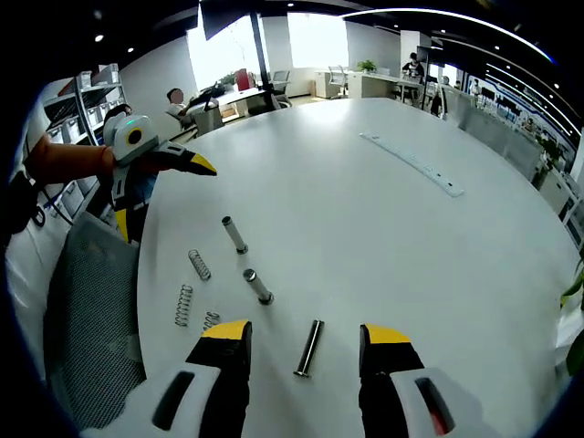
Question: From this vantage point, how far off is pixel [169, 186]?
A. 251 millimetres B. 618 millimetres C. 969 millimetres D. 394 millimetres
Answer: D

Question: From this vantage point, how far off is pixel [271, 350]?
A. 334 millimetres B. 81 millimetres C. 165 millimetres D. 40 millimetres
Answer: C

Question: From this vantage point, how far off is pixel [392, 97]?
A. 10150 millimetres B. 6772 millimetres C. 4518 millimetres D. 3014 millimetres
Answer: D

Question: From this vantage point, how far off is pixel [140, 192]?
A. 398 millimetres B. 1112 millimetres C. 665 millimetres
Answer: C

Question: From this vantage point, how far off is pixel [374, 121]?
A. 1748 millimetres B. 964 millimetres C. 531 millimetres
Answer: C

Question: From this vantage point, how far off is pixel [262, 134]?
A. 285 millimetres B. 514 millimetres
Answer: B

